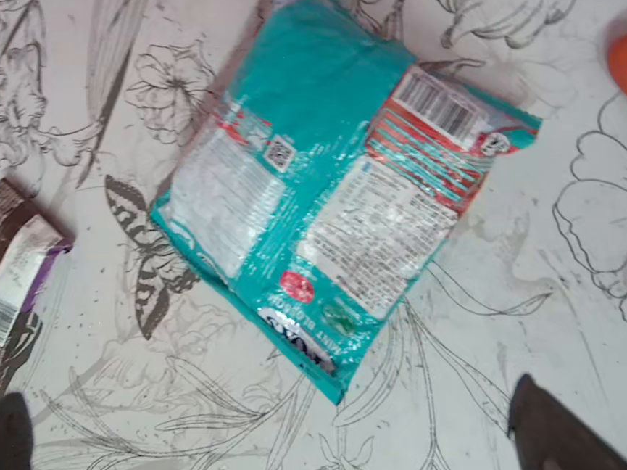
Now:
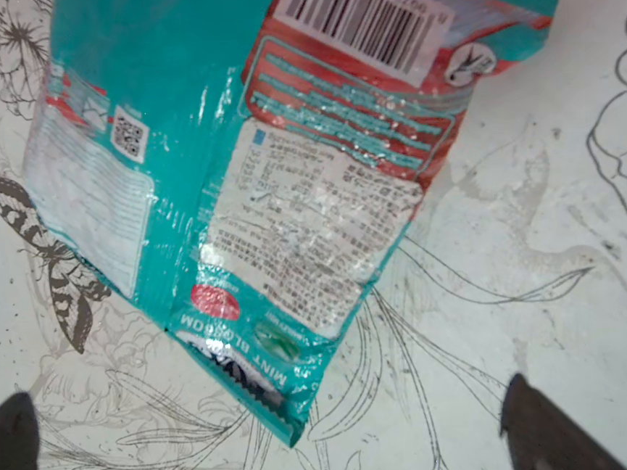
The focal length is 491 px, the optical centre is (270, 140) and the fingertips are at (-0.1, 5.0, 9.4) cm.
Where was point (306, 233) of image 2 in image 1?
[376, 240]
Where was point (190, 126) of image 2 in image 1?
[324, 153]
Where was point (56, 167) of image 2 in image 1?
[210, 171]
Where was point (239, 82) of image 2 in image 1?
[364, 131]
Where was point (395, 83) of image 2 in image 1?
[454, 146]
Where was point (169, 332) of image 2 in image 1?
[253, 309]
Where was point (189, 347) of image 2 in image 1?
[265, 323]
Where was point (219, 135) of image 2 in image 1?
[341, 161]
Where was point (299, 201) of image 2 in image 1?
[376, 216]
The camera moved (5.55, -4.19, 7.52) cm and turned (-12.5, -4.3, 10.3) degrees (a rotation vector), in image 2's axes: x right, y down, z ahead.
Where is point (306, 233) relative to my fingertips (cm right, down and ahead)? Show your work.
Match in image 1: (376, 240)
Lens distortion: small
Without the rotation = (376, 240) rotated by (12.5, 4.3, -10.3) degrees = (420, 109)
Parallax in y = 109 - 233 = -124 px
Pixels from centre = 109 - 140 = -31 px
Depth = (focal length * move down - pixels from centre * move ahead) / parallax = (491 * (-4.19) - (-31) * 7.52) / (-124) = (-2057.29 - (-233.12)) / (-124) = -1824.17 / (-124) = 14.7 cm
Right of the camera ~ 1.1 cm
Down from the camera ~ 2.6 cm
From the fingertips = (right, down, depth) - fingertips = (1.1, 2.6, 14.7) - (-0.1, 5.0, 9.4) = (1.2, -2.4, 5.3) cm
Is that point where the fingertips would close? no
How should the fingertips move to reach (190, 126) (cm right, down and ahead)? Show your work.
Match in image 1: (324, 153)
Lens distortion: small
Without the rotation = (324, 153) rotated by (12.5, 4.3, -10.3) degrees = (355, 31)
Parallax in x = 355 - 190 = 165 px
Pixels from centre = 355 - 270 = 85 px
Depth = (focal length * move right - pixels from centre * move ahead) / parallax = (491 * 5.55 - 85 * 7.52) / 165 = (2725.05 - 639.2) / 165 = 2085.85 / 165 = 12.6 cm
Right of the camera = (x - centre x) * depth / focal length = (190 - 270) * 12.6 / 491 = -2.1 cm
Down from the camera = (y - centre y) * depth / focal length = (126 - 140) * 12.6 / 491 = -0.4 cm
From the fingertips = (right, down, depth) - fingertips = (-2.1, -0.4, 12.6) - (-0.1, 5.0, 9.4) = (-2.0, -5.4, 3.2) cm
Is that point where the fingertips would close? no
